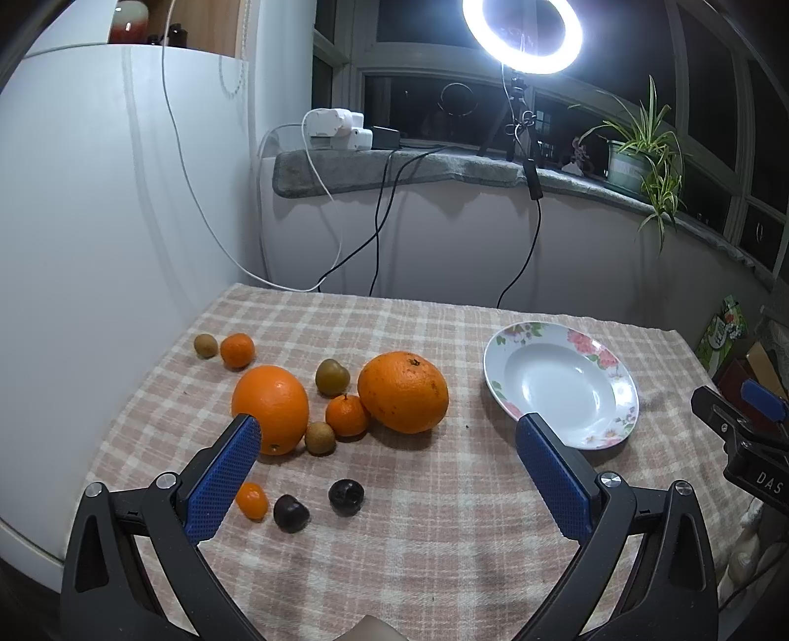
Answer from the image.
Horizontal direction for moving the kumquat to the big rough orange seen at (403,391)? (left/right)
Answer:
right
To put the mandarin at the checked cloth seen at (394,542), which way in the frame must it move? Answer with up or down.
Answer:
down
To bring the kumquat to the plate seen at (614,389), should the robot move it toward the left or the right side of the image?
Answer:
right
Which side of the image would the greenish fruit seen at (333,377) move toward on its way to the plate seen at (614,389), the left or the right?
Answer:
right
In this wrist-camera image, is the kumquat farther from the camera than the greenish fruit seen at (333,377) or closer to it?
Answer:
closer
Relative to the checked cloth seen at (394,542), which way is the smooth orange seen at (270,401) in the photo: right or left?
Answer:
left
So if the mandarin seen at (347,415) were to go to where the greenish fruit seen at (333,377) is, what's that move in the camera's left/right, up/down and forward/back? In centimeters, please.
Answer:
left 1.8, up 2.4 and forward 4.0
In the image, does the kumquat appear up or down from the plate seen at (614,389)?
Answer:
down
